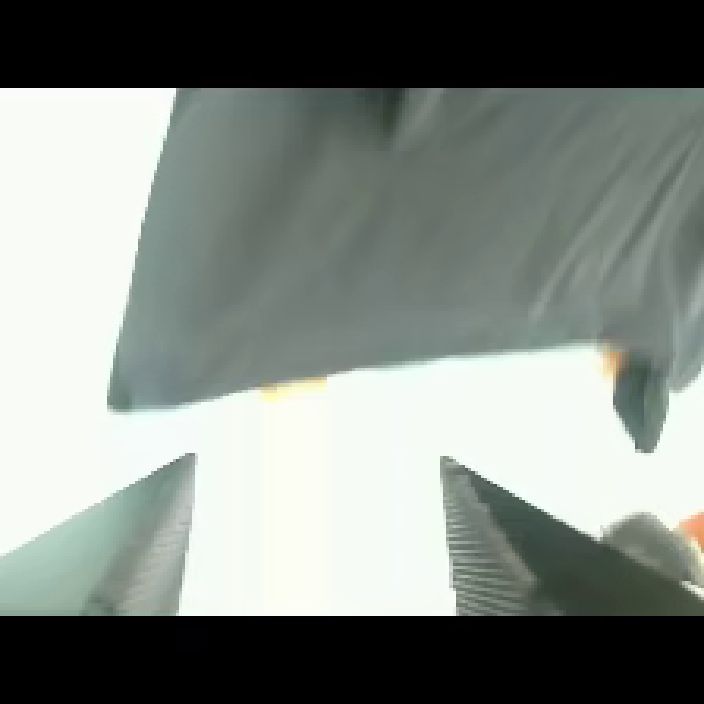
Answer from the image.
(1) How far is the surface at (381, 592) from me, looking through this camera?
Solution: Roughly 56.1 cm from the viewpoint.
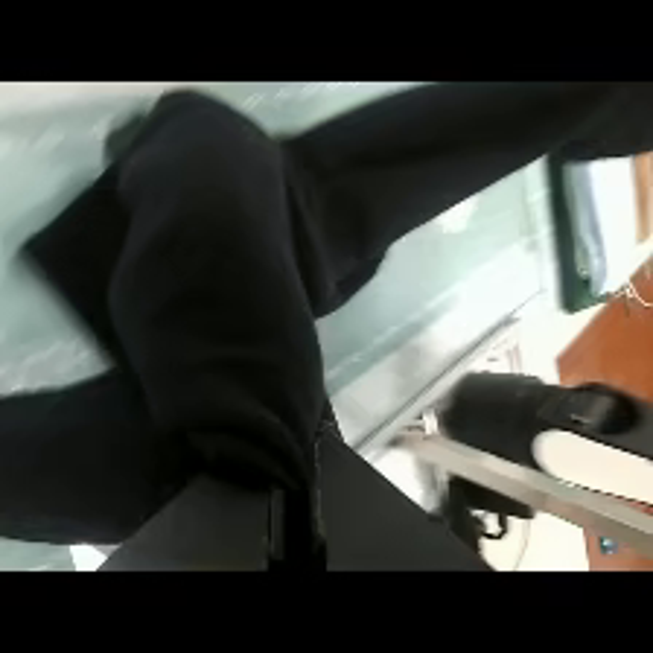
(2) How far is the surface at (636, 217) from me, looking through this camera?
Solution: Roughly 103.8 cm from the viewpoint.
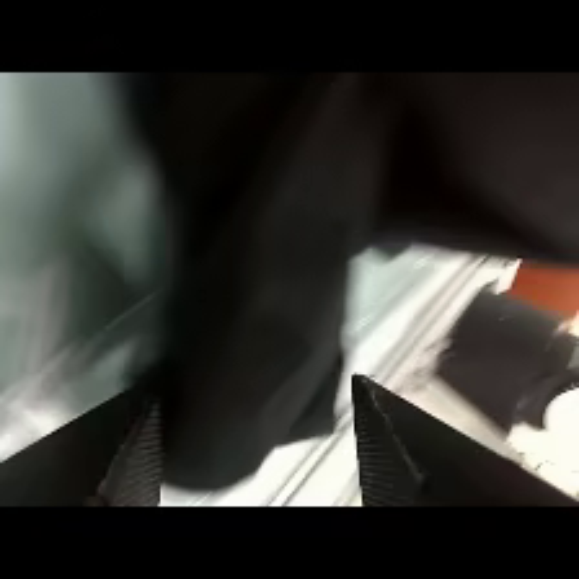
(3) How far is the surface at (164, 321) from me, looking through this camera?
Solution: Roughly 17.7 cm from the viewpoint.
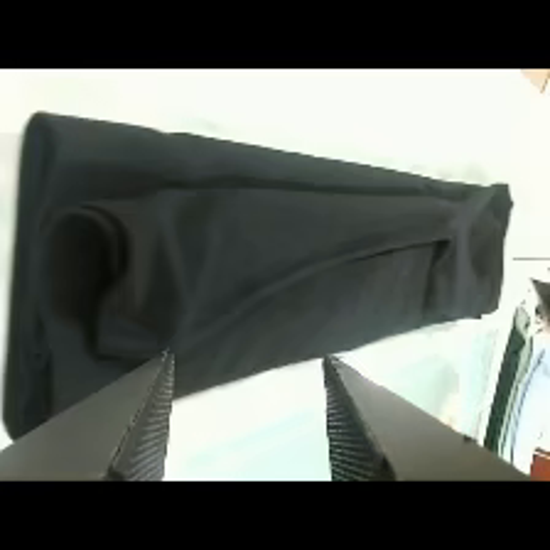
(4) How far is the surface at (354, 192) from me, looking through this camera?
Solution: Roughly 45.4 cm from the viewpoint.
